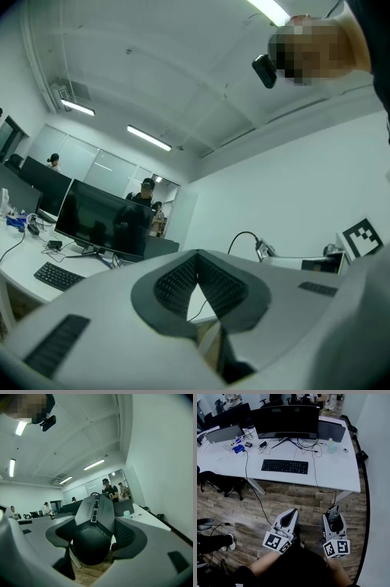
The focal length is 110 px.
[request] Is the spot at pixel (108,219) more than 200cm from where the picture was taken?
[reply] no
[request] So how far away from us is the spot at pixel (259,189) in this picture?
[reply] roughly 140.3cm
[request] Estimate the camera's range to the spot at pixel (284,106).
[reply] roughly 150.7cm
